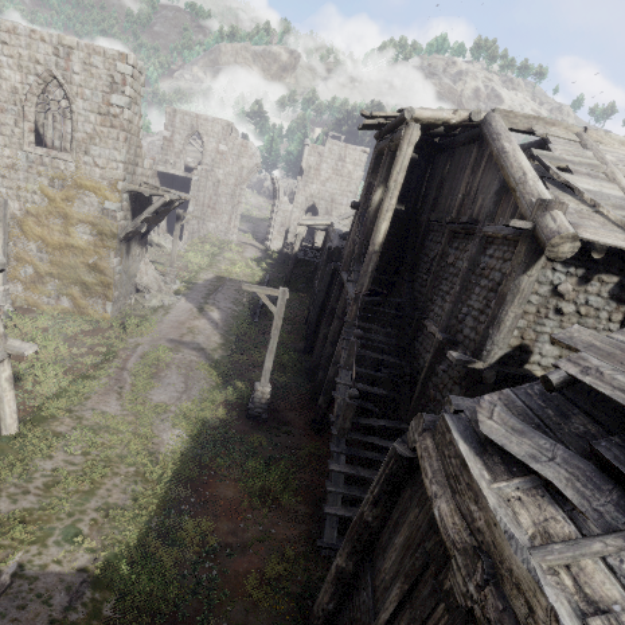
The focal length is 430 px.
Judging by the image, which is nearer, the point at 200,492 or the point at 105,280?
the point at 200,492

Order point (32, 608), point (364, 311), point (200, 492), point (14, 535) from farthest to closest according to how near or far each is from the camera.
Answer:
point (364, 311), point (200, 492), point (14, 535), point (32, 608)

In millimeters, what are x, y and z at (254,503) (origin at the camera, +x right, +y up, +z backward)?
(-1555, -5115, -11007)

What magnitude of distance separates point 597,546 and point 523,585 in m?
0.67

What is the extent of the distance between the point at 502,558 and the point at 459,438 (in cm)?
162

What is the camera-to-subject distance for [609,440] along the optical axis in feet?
13.8

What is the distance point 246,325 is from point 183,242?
17771 millimetres

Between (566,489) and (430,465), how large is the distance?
5.40ft

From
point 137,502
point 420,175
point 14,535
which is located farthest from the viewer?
point 420,175

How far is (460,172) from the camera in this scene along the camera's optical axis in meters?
14.2

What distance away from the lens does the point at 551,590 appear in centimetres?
313

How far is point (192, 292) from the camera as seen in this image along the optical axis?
88.4 ft

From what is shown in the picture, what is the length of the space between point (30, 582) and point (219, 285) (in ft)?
76.6

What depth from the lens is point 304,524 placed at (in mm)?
10624

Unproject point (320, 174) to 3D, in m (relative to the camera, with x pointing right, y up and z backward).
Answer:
(0.65, 13.12, -42.87)

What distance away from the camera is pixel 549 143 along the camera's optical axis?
41.0 ft

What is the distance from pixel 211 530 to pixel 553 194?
1065cm

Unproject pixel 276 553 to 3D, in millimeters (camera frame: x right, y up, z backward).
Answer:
(-856, -5640, -9560)

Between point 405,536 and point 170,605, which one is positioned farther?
point 170,605

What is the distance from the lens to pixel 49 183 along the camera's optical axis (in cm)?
1864

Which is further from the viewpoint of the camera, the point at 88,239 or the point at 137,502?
the point at 88,239

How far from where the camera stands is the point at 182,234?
41.8m

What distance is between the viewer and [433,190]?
653 inches
